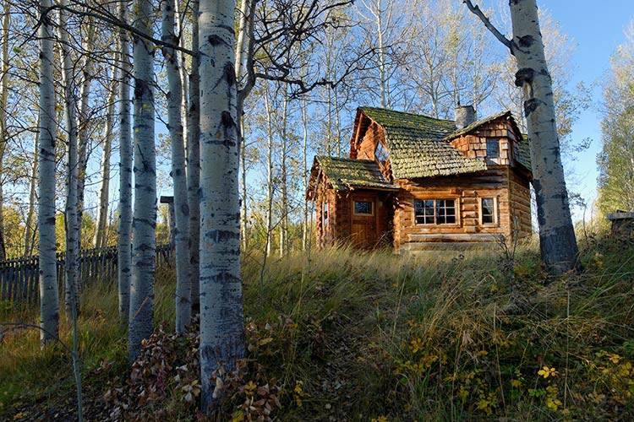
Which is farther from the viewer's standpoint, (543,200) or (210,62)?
(543,200)

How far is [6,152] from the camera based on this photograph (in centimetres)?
1204

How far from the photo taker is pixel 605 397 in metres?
2.42

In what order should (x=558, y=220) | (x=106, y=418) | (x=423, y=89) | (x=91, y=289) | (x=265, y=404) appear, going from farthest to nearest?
(x=423, y=89) > (x=91, y=289) > (x=558, y=220) > (x=106, y=418) > (x=265, y=404)

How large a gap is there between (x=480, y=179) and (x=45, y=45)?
12.9 metres

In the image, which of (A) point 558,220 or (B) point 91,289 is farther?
(B) point 91,289

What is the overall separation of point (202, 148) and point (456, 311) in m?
2.79

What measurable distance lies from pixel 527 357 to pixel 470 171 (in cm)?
1046

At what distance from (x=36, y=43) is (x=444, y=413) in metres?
11.5

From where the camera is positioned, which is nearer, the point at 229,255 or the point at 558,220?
the point at 229,255

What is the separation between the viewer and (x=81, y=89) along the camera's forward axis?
32.6 ft

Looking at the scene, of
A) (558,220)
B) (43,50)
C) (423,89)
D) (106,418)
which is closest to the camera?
(106,418)

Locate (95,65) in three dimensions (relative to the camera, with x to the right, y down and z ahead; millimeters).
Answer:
(-6396, -4203, 9875)

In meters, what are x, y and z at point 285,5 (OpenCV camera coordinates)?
(-0.41, -2.69, 4.48)

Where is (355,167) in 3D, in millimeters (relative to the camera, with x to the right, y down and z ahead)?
(1588, -1798, 14148)

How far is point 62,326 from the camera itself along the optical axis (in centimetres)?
527

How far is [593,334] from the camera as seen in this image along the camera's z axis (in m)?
2.95

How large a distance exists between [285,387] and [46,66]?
552 cm

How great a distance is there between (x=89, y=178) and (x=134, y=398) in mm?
9040

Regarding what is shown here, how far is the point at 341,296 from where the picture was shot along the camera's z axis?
484cm

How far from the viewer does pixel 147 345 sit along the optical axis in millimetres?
3537

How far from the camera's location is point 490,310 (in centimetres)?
328

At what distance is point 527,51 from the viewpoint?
443 cm
